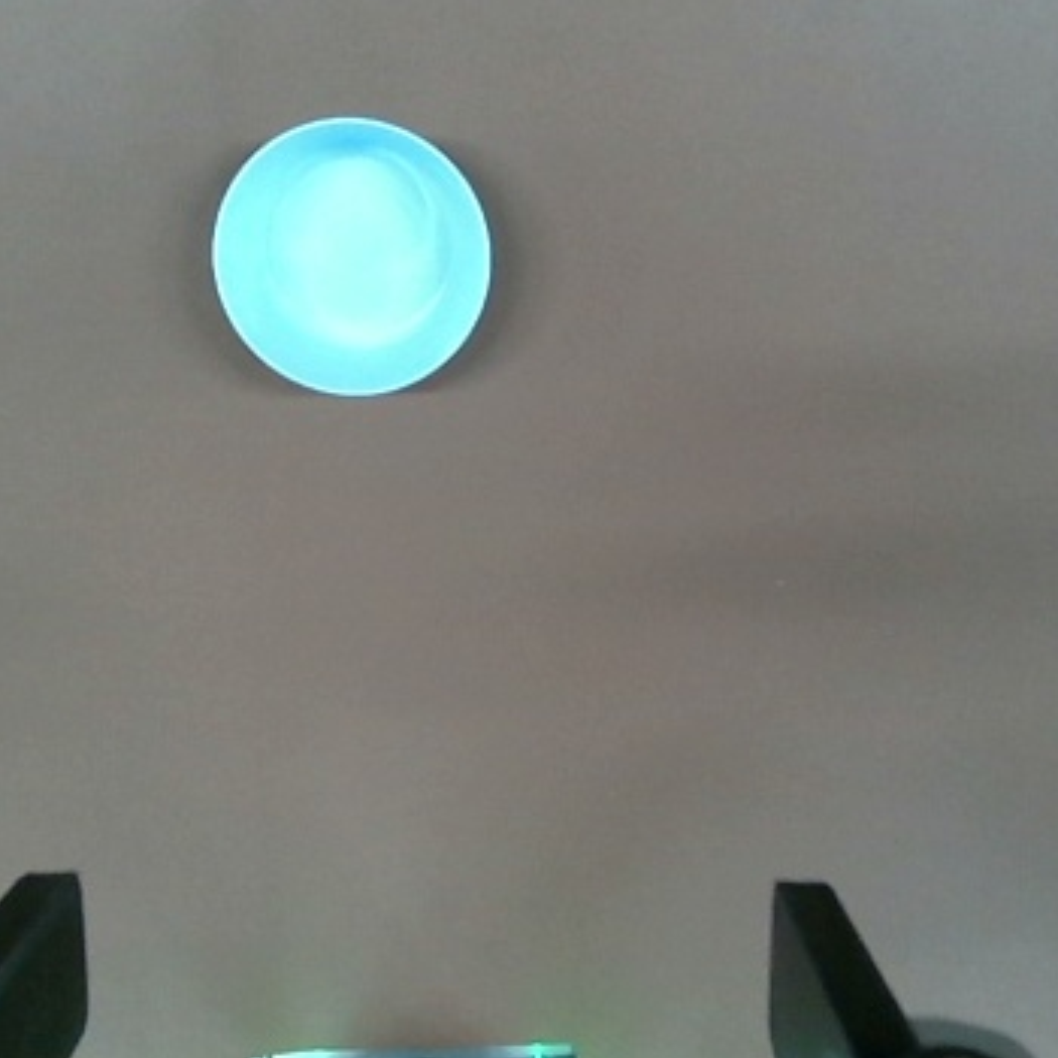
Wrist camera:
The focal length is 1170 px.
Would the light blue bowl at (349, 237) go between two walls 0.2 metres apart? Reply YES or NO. YES
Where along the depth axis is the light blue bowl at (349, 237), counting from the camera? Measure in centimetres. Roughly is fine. 55 centimetres, roughly.
